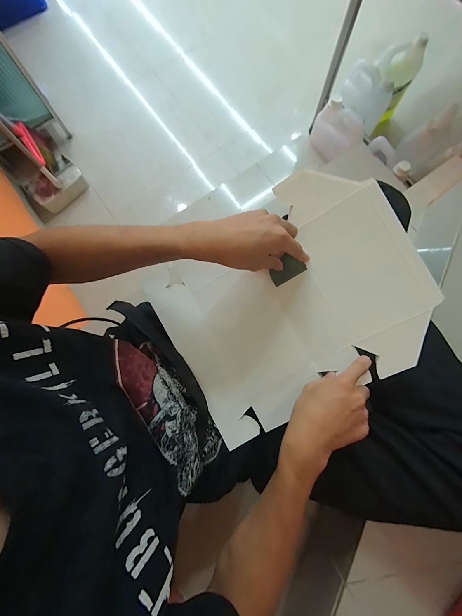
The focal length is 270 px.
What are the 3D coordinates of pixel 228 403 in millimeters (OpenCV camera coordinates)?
(-3, 142, 396)

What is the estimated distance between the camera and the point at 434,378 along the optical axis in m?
0.377

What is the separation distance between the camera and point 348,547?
0.411 meters

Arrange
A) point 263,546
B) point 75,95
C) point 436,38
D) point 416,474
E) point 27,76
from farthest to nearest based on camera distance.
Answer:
1. point 436,38
2. point 75,95
3. point 27,76
4. point 416,474
5. point 263,546

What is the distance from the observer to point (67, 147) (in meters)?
1.254

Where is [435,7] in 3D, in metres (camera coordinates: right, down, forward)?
(1.147, -1.683, 1.495)

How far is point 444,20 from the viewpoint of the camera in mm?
1505

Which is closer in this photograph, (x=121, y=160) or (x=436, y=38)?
(x=121, y=160)

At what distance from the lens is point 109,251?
318 millimetres

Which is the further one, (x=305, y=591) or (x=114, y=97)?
(x=114, y=97)

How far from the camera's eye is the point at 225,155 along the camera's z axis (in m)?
1.356

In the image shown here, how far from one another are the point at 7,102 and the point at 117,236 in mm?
1283

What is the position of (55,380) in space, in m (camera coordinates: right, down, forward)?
(-0.185, 0.076, 0.281)

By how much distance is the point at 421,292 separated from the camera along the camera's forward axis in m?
0.337

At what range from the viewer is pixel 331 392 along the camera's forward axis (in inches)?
12.19

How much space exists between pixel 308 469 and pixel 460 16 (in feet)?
8.014

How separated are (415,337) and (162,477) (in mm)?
359

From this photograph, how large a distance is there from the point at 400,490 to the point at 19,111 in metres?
1.681

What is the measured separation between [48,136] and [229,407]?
1490 millimetres

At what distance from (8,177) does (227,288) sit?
139.9cm

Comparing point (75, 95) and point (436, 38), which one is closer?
point (75, 95)

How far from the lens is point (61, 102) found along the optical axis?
1288 mm

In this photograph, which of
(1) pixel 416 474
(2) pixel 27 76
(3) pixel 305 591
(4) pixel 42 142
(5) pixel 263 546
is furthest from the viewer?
(4) pixel 42 142
